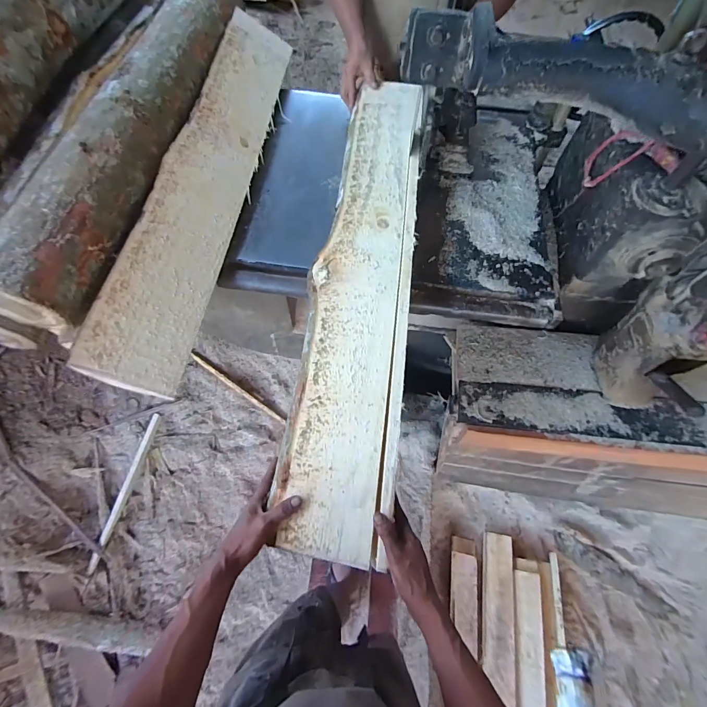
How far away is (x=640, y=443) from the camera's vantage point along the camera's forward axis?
0.907 m

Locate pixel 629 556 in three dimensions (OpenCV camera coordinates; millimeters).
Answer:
(1047, 772, 1413)

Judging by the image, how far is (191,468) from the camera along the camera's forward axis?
1.257 metres

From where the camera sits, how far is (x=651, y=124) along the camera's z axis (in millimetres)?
472

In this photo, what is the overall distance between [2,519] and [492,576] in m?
1.545

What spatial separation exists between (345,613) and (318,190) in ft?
3.700

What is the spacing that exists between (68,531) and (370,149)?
1366 mm

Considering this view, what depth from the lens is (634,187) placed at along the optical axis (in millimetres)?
754

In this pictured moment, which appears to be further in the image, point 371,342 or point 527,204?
point 527,204

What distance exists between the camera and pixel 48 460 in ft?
3.752

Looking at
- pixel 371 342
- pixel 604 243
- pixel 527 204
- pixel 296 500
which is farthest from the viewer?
pixel 527 204

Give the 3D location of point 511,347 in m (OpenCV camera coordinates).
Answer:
(0.453, -0.017, 1.067)

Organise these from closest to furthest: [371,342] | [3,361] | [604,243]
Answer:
[371,342] < [604,243] < [3,361]

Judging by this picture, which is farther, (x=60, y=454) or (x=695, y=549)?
(x=695, y=549)

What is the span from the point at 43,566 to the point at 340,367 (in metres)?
1.095

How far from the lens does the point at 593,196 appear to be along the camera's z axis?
34.57 inches

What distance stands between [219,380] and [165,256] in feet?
2.140

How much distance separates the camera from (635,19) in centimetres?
102.8

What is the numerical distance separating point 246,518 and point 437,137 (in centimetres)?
95.9

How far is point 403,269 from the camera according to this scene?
2.427 ft

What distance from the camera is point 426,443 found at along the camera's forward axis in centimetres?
143.4

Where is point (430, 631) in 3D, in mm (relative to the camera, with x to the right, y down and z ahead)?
(96, 346, 463)
